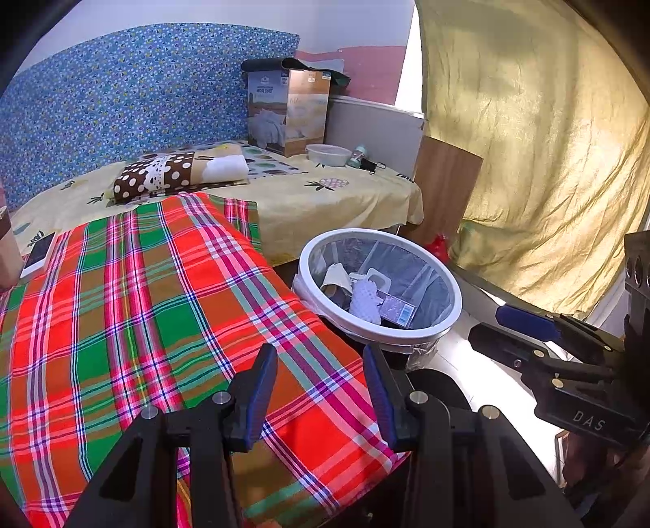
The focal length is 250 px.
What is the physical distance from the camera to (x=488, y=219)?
0.908 metres

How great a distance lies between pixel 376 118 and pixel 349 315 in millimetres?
1208

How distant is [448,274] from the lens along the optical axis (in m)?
0.366

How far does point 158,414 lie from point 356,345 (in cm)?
23.1

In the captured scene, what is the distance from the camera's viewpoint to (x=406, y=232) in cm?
119.1

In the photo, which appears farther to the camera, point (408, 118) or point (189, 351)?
point (408, 118)

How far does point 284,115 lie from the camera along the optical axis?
102.7 centimetres

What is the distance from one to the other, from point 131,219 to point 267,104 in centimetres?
111.4

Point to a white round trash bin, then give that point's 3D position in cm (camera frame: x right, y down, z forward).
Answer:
[455, 303], at (18.4, 2.5, 31.2)

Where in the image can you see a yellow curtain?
[549, 142]

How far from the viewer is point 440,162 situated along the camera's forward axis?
3.011ft

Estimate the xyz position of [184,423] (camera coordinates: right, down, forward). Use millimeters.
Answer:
(-45, 44, 63)

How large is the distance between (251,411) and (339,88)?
1.612 meters

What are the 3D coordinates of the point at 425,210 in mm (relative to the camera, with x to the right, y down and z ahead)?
(483, -348, 1070)

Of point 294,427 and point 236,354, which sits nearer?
point 294,427

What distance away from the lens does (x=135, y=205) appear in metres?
0.578

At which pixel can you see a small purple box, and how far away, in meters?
(398,311), 0.360 meters

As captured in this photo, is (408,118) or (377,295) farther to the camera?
(408,118)

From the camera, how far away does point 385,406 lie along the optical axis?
0.078 metres

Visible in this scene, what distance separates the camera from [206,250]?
12.20 inches

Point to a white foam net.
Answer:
(366, 303)

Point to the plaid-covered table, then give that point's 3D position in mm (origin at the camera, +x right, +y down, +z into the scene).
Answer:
(163, 309), at (-170, 26, 228)
